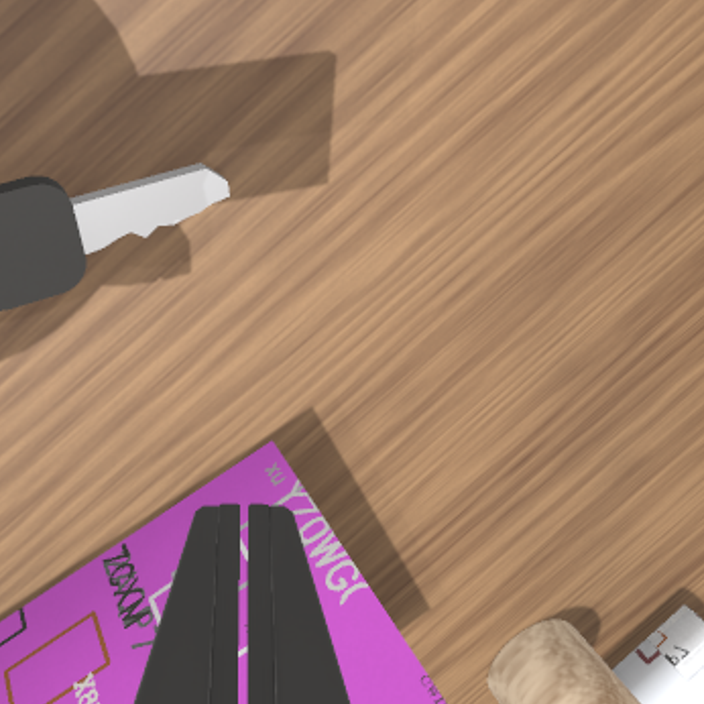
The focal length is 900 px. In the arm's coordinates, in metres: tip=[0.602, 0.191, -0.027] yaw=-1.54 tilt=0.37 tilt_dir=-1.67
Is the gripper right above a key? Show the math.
Key: at (62, 228)
Going straight down, the gripper lands at: (123, 302)
Gap right in the image ≈ -0.010 m
Gap up in the image ≈ 0.016 m
Image right, in the arm's axes = (cos(yaw), sin(yaw)) = (cos(-1.54), sin(-1.54)) = (0.031, -1.000)
Image up, in the arm's axes = (-sin(yaw), cos(yaw)) = (1.000, 0.031)
Move = gap right × image right + gap up × image up = -0.010 × (0.031, -1.000) + 0.016 × (1.000, 0.031) = (0.016, 0.010) m
Target = tip + move = (0.602, 0.191) + (0.016, 0.010) = (0.618, 0.201) m
Distance to move = √(0.016² + 0.010²) = 0.019 m
Lined up (within 0.02 m)? 0.019 < 0.02, so yes
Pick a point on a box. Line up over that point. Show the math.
Box: at (100, 631)
Going straight down, the gripper lands at: (123, 302)
Gap right in the image ≈ -0.012 m
Gap up in the image ≈ -0.054 m
Image right, in the arm's axes = (cos(yaw), sin(yaw)) = (cos(-1.54), sin(-1.54)) = (0.031, -1.000)
Image up, in the arm's axes = (-sin(yaw), cos(yaw)) = (1.000, 0.031)
Move = gap right × image right + gap up × image up = -0.012 × (0.031, -1.000) + (-0.054) × (1.000, 0.031) = (-0.054, 0.010) m
Target = tip + move = (0.602, 0.191) + (-0.054, 0.010) = (0.548, 0.201) m
Distance to move = √((-0.054)² + 0.010²) = 0.055 m
Lined up before the move (within 0.02 m)? 0.055 ≥ 0.02, so no
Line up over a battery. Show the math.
Battery: at (688, 676)
Going straight down, the gripper lands at: (123, 302)
Gap right in the image ≈ 0.140 m
Gap up in the image ≈ -0.129 m
Image right, in the arm's axes = (cos(yaw), sin(yaw)) = (cos(-1.54), sin(-1.54)) = (0.031, -1.000)
Image up, in the arm's axes = (-sin(yaw), cos(yaw)) = (1.000, 0.031)
Move = gap right × image right + gap up × image up = 0.140 × (0.031, -1.000) + (-0.129) × (1.000, 0.031) = (-0.125, -0.144) m
Target = tip + move = (0.602, 0.191) + (-0.125, -0.144) = (0.477, 0.047) m
Distance to move = √((-0.125)² + (-0.144)²) = 0.191 m
Lined up before the move (within 0.02 m)? 0.191 ≥ 0.02, so no
